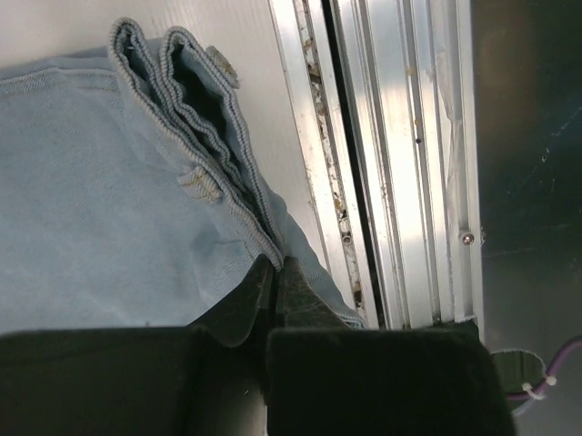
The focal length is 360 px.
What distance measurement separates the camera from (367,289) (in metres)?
0.313

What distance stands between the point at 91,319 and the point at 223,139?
227mm

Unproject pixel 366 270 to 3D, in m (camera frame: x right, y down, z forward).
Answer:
(0.063, 0.041, 0.306)

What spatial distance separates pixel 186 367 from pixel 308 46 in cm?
24.6

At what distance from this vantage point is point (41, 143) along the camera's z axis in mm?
244

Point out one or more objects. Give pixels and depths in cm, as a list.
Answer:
- denim skirt (91,227): 26.6 cm

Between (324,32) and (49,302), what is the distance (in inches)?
11.72

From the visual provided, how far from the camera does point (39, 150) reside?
0.245 metres

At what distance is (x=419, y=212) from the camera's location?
29.0 centimetres

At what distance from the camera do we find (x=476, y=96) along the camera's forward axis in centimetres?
25.8

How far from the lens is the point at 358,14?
23.4 cm

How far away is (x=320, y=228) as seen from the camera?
0.948ft

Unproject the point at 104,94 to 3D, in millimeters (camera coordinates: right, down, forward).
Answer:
(-121, -83, 226)

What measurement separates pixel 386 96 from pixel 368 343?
0.824 ft

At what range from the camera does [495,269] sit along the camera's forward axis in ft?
1.034

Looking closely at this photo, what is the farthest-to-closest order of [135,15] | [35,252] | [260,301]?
[35,252] → [135,15] → [260,301]

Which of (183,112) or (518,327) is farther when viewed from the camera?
(518,327)

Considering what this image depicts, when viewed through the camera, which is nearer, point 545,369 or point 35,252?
point 35,252
